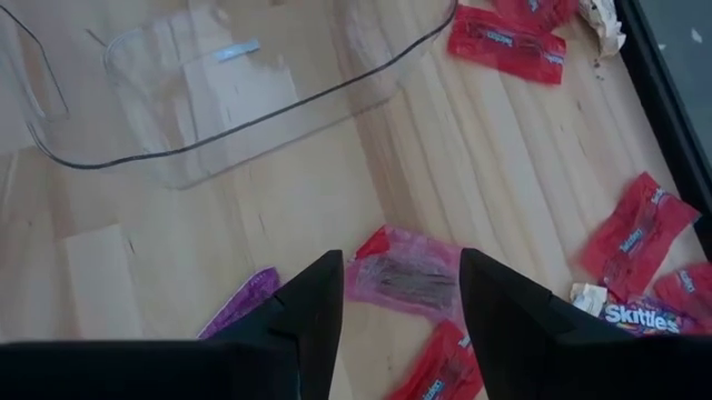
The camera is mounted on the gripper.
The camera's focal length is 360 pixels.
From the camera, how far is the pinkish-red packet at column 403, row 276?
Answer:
0.293 metres.
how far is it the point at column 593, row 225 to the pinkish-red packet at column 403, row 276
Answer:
0.180 metres.
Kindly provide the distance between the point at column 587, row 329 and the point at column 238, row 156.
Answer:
0.282 metres.
